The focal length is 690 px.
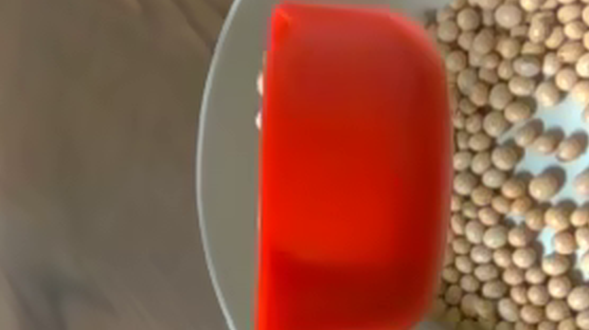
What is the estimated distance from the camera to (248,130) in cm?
22.6

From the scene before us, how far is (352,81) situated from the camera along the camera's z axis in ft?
0.32

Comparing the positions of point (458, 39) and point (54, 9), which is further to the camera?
point (54, 9)

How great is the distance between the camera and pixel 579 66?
0.665 feet

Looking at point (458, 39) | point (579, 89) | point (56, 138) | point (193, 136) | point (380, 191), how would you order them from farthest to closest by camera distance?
point (56, 138)
point (193, 136)
point (458, 39)
point (579, 89)
point (380, 191)

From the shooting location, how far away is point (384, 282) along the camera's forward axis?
0.309 ft

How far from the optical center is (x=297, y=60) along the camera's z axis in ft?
0.31

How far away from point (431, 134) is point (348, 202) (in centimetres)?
1.6

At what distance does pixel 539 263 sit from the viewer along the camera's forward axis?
0.688 feet

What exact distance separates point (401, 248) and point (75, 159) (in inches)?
16.32

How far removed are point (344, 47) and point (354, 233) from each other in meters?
0.03

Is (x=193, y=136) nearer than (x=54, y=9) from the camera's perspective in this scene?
Yes

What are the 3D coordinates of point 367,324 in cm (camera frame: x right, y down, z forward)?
(1.0, 2.2, 9.5)

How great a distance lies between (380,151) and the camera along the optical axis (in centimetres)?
9.4

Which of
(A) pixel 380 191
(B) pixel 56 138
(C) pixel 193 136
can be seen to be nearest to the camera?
(A) pixel 380 191

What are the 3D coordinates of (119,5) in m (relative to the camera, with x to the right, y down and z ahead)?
(-0.110, -0.100, 0.436)

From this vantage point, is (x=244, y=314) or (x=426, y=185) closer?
(x=426, y=185)

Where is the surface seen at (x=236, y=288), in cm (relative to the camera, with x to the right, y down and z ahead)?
(-1.9, 4.0, 21.9)

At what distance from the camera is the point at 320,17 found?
101 mm

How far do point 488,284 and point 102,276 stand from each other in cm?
30.1

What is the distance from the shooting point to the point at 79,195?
1.540 ft

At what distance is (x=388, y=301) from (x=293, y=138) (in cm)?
2.6
